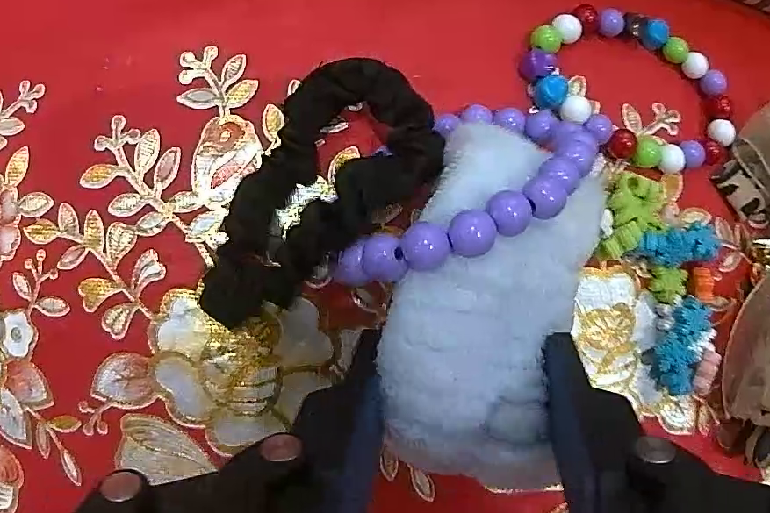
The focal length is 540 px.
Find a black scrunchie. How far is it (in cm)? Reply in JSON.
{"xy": [243, 278], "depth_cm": 11.5}
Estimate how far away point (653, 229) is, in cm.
15.8
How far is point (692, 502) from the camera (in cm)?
6.4
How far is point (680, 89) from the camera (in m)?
0.18
